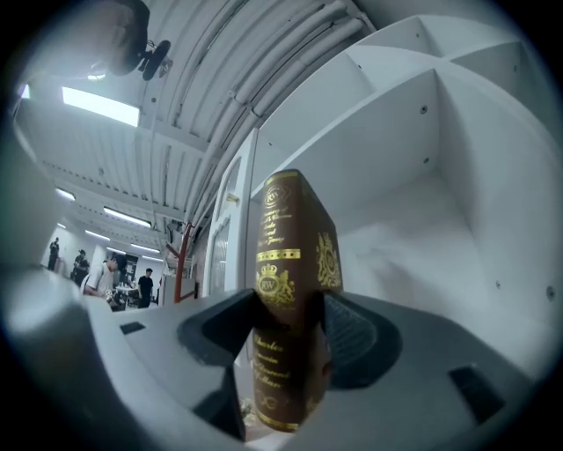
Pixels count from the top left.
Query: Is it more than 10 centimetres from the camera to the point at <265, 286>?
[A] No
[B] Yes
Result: A
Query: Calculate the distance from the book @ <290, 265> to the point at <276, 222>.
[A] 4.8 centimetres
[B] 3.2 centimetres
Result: B
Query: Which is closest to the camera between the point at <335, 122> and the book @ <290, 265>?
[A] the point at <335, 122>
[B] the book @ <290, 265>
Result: B
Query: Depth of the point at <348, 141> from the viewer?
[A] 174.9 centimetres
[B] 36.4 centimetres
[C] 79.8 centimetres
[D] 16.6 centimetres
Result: D
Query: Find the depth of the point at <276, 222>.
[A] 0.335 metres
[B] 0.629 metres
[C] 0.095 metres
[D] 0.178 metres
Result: C
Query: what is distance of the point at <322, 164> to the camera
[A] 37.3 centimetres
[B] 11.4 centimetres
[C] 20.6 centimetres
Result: C
